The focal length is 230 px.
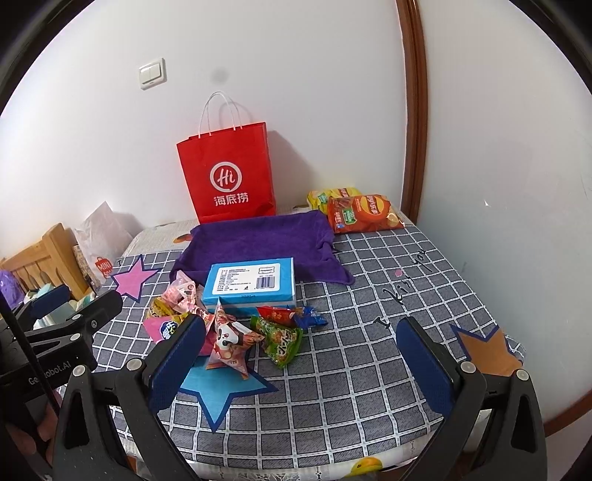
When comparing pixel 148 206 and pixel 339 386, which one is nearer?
pixel 339 386

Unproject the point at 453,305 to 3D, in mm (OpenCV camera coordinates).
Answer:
(283, 99, 346)

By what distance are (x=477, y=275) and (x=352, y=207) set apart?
0.398m

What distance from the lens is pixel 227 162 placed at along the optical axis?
515 millimetres

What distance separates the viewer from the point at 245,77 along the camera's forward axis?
484 mm

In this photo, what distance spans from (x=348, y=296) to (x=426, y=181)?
1.749 feet

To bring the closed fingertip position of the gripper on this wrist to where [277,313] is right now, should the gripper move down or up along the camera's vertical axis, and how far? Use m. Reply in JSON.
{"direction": "down", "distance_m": 0.051}

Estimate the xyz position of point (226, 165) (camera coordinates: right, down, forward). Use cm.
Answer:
(-18.3, -21.5, 51.9)

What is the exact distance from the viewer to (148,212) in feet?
2.192

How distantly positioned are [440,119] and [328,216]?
1.515ft

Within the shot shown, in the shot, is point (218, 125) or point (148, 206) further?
point (148, 206)

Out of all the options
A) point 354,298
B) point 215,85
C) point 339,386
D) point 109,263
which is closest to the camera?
point 339,386

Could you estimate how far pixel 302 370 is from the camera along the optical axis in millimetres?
288

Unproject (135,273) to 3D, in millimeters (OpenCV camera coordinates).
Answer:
(-439, 57, 489)

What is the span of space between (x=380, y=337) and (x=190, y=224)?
2.097 ft

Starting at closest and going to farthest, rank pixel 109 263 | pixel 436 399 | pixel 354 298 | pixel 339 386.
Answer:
pixel 436 399, pixel 339 386, pixel 354 298, pixel 109 263

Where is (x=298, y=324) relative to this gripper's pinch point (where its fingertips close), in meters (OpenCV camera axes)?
(-0.005, 0.071, 0.196)

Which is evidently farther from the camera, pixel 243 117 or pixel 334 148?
pixel 334 148

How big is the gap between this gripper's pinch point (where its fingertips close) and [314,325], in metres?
0.247

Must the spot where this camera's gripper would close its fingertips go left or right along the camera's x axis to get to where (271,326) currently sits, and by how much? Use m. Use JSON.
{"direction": "left", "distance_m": 0.042}

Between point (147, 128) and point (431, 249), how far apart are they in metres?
0.878

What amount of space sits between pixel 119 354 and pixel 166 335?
153mm

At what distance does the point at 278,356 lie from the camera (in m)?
0.297

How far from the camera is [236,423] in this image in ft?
0.749

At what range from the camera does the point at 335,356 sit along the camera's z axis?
0.304 m

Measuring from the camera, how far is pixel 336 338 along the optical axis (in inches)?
13.15

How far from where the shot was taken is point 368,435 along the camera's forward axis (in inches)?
8.04
